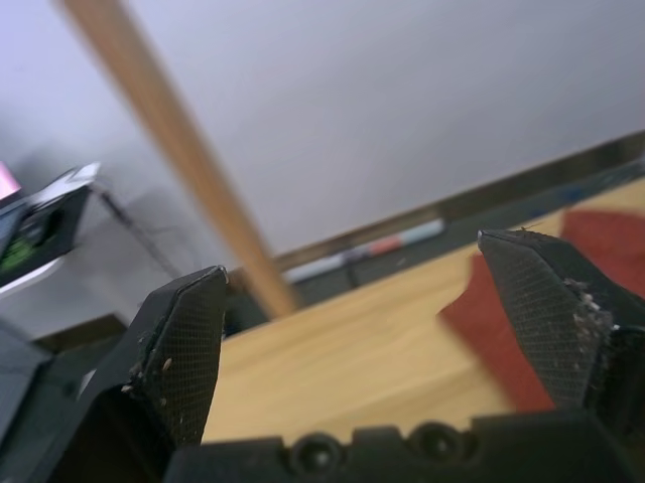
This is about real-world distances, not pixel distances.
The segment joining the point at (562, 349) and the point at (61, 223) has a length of 93.9 centimetres.
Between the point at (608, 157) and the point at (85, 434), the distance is 131.1 centimetres.
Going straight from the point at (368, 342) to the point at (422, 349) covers 4.7 centimetres.
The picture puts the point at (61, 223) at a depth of 80.6 centimetres.
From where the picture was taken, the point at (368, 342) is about 34.5 centimetres away.
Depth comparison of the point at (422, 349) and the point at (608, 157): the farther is the point at (608, 157).
